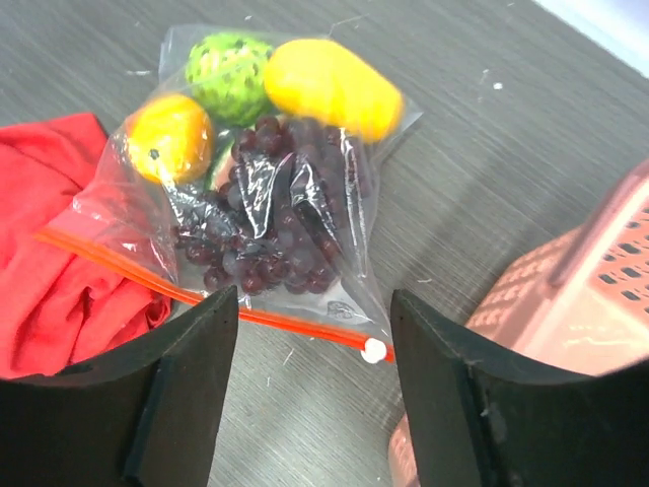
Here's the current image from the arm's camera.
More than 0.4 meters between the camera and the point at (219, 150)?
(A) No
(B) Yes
(A)
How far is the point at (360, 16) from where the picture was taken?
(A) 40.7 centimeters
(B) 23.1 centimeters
(A)
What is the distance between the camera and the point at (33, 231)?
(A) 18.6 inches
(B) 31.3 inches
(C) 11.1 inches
(C)
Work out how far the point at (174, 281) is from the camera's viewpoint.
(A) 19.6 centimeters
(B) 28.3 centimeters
(B)
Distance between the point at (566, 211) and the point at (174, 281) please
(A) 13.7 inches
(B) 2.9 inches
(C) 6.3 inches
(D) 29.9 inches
(A)
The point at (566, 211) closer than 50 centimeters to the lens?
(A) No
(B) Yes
(B)
